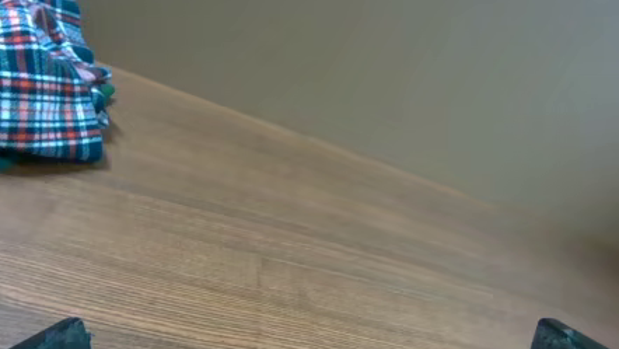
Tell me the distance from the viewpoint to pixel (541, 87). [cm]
Somewhere near 62.8 cm.
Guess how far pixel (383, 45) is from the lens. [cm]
Roughly 58.3 cm.
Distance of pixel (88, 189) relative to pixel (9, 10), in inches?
That's roughly 5.8 in.
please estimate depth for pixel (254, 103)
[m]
The depth is 0.613 m.
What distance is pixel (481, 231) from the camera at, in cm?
It's roughly 62.2 cm from the lens.
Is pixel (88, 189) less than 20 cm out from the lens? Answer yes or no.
No.
